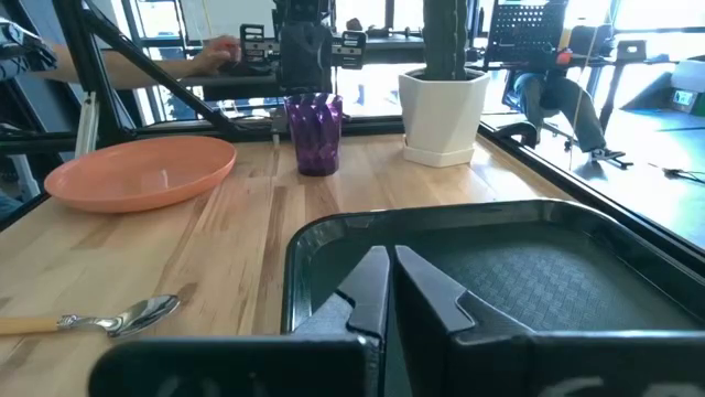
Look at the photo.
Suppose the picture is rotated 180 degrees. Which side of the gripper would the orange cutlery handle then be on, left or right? Right
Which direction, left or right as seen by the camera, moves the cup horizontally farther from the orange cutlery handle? Right
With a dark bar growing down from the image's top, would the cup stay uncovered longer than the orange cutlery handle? No
